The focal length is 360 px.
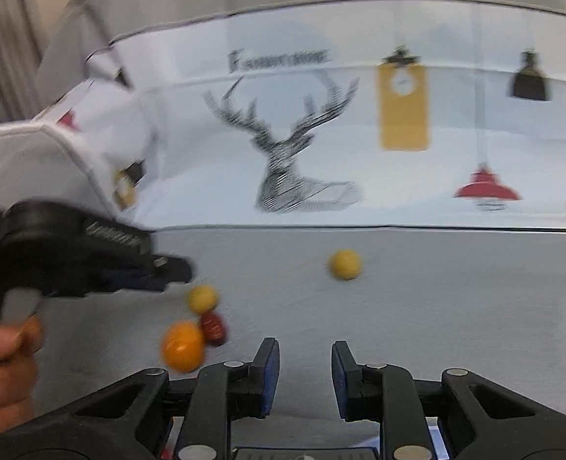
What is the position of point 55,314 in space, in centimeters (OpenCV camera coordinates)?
(-25.8, 8.9, 34.7)

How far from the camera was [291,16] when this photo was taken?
0.412 meters

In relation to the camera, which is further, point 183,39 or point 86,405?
point 183,39

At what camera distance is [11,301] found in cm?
15.2

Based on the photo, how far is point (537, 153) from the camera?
37.7cm

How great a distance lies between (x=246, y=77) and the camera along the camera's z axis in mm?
453

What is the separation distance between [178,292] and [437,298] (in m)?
0.243

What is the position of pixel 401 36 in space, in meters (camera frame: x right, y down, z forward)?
(0.140, -0.241, 0.386)

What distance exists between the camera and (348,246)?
35.9 cm

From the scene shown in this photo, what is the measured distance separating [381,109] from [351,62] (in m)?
0.071

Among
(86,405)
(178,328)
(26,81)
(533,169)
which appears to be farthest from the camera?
(26,81)

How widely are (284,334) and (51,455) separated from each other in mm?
254

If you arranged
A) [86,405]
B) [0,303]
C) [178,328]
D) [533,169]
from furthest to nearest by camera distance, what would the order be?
[533,169], [178,328], [0,303], [86,405]

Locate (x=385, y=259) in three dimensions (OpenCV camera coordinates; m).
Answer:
(0.098, 0.027, 0.337)

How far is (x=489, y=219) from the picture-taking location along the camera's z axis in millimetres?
351

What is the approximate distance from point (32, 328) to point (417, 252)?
12.62 inches

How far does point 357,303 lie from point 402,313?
0.040 meters

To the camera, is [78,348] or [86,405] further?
[78,348]

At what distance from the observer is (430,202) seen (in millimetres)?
390

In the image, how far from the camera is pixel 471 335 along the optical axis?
253mm

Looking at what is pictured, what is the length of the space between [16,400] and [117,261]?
3.87 inches

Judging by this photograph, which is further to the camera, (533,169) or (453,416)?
(533,169)

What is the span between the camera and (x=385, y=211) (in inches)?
15.41
